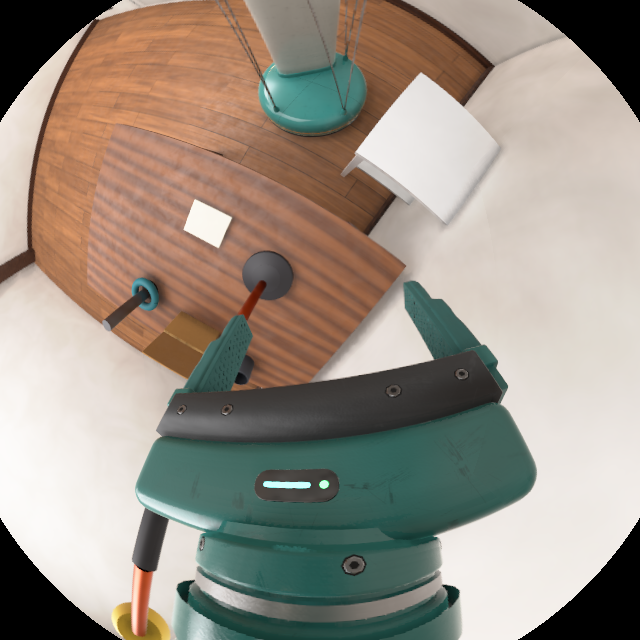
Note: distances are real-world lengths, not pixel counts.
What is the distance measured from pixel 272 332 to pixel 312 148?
1025 mm

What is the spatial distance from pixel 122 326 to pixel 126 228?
1.80 metres

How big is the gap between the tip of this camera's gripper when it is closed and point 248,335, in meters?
0.06

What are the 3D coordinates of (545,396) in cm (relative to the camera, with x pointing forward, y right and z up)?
(16.8, 27.8, -9.4)

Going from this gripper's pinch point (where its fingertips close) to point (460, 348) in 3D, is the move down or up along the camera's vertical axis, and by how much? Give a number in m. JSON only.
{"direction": "down", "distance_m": 0.018}

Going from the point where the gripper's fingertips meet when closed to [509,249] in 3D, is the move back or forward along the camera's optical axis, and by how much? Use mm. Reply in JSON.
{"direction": "forward", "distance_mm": 155}

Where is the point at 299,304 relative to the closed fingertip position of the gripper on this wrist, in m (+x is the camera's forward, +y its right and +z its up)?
(0.465, -0.058, 0.036)

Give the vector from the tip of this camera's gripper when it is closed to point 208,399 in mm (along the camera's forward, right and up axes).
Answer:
(-84, -41, -34)

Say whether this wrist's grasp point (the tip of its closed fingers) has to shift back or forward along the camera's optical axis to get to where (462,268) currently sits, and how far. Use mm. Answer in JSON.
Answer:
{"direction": "forward", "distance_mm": 267}

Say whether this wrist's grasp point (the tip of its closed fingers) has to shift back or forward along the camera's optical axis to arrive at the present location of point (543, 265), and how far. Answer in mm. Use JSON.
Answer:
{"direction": "forward", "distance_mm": 76}

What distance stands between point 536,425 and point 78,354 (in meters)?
2.78

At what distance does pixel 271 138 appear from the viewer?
0.95 m

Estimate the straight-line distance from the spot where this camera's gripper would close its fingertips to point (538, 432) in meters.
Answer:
0.29

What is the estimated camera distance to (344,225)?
504mm

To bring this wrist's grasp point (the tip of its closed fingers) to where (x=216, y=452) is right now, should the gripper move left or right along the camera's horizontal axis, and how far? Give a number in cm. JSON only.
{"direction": "left", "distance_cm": 3.0}

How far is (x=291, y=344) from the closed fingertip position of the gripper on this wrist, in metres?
0.55

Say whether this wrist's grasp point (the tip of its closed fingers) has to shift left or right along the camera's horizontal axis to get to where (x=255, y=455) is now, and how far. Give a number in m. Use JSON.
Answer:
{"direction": "left", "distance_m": 0.018}

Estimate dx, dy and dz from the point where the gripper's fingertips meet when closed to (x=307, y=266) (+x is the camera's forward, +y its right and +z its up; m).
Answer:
(0.408, -0.034, 0.128)

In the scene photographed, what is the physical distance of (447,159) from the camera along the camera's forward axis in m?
0.43

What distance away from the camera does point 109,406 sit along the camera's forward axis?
1.22 m
